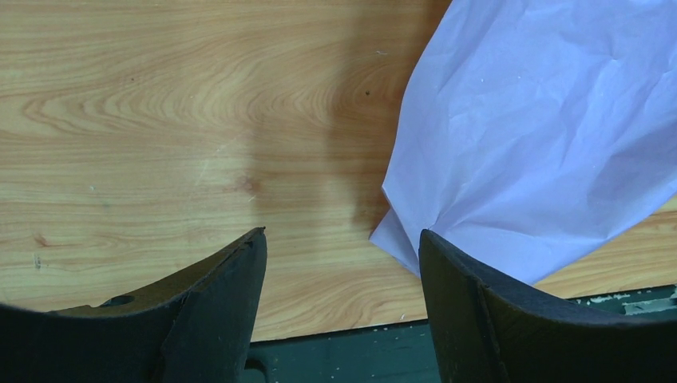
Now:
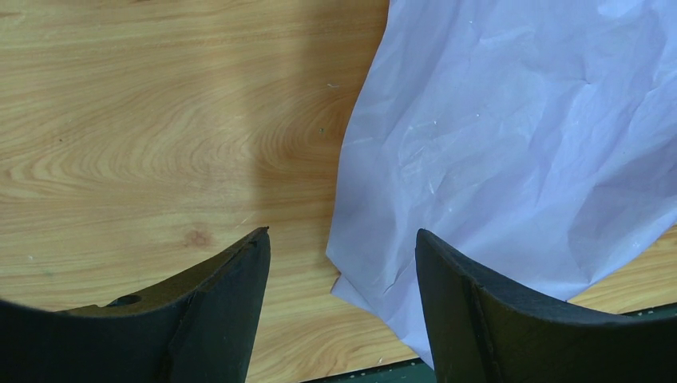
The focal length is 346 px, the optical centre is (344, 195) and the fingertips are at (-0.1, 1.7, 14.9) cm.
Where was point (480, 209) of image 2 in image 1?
[513, 164]
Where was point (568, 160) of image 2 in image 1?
[590, 129]
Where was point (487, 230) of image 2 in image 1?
[516, 188]
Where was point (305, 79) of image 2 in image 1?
[356, 44]
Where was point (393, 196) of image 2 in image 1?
[441, 144]
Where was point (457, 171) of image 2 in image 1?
[497, 125]
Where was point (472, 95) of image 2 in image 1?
[515, 59]
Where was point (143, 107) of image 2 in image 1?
[210, 55]
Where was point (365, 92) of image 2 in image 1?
[432, 42]
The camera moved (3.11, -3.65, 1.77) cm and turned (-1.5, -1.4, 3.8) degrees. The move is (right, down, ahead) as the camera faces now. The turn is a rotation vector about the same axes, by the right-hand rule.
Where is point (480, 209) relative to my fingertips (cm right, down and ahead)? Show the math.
Same point in image 1: (513, 164)
Lens distortion: small
Corrected for the turn = (513, 164) rotated by (1.5, 1.4, -3.8) degrees = (521, 143)
Parallax in y = 143 - 209 = -66 px
Pixels from centre = 143 - 195 = -52 px
Depth = (focal length × move down - pixels from centre × move ahead) / parallax = (346 × (-3.65) - (-52) × 1.77) / (-66) = (-1262.9 - (-92.04)) / (-66) = -1170.86 / (-66) = 17.7 cm
Right of the camera = (x - centre x) × depth / focal length = (480 - 344) × 17.7 / 346 = 7.0 cm
Down from the camera = (y - centre y) × depth / focal length = (209 - 195) × 17.7 / 346 = 0.7 cm
Offset = (right, down, depth) - fingertips = (7.0, 0.7, 17.7) - (-0.1, 1.7, 14.9) = (7.1, -1.0, 2.8) cm
Between the fingers? no
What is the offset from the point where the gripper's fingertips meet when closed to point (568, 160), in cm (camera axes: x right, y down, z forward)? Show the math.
Same point in image 1: (590, 129)
Lens distortion: small
Corrected for the turn = (590, 129) rotated by (1.5, 1.4, -3.8) degrees = (599, 101)
Parallax in y = 101 - 160 = -59 px
Pixels from centre = 101 - 195 = -94 px
Depth = (focal length × move down - pixels from centre × move ahead) / parallax = (346 × (-3.65) - (-94) × 1.77) / (-59) = (-1262.9 - (-166.38)) / (-59) = -1096.52 / (-59) = 18.6 cm
Right of the camera = (x - centre x) × depth / focal length = (568 - 344) × 18.6 / 346 = 12.0 cm
Down from the camera = (y - centre y) × depth / focal length = (160 - 195) × 18.6 / 346 = -1.9 cm
Offset = (right, down, depth) - fingertips = (12.0, -1.9, 18.6) - (-0.1, 1.7, 14.9) = (12.1, -3.6, 3.7) cm
Between the fingers? no
